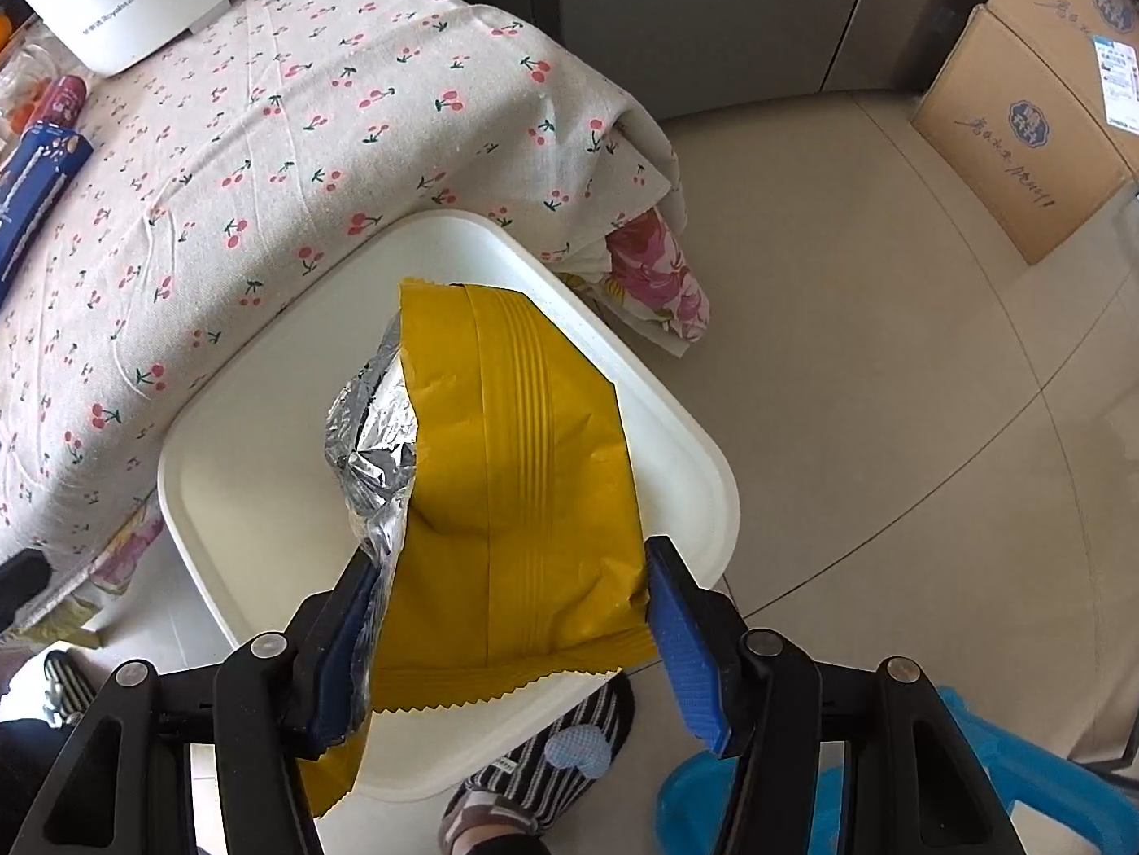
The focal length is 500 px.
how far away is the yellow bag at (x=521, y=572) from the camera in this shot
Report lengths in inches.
4.0 in
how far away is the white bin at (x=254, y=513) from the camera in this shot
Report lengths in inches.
10.1 in
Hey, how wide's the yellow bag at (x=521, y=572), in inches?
1.8 in
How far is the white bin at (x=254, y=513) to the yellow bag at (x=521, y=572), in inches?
8.6 in
